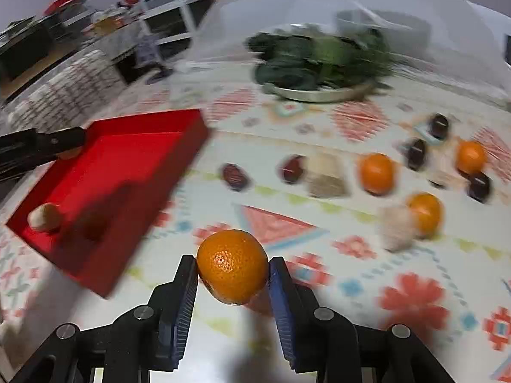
Q: To place the orange at <230, 259> at the red tray at <109, 194>, would a person move it down or up in the picture? Format: JSON
A: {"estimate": "up"}
Q: Which way across the photo must the red tray at <109, 194> be dragged so that it reaches the orange at <230, 259>? Answer right or left. Format: JSON
A: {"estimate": "right"}
Q: Is the orange at <230, 259> less wide than 47 mm? Format: JSON
A: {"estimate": true}
Q: Camera-relative depth: does the red tray at <109, 194> move closer or farther to get to the orange at <230, 259>? Format: JSON
A: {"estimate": "closer"}
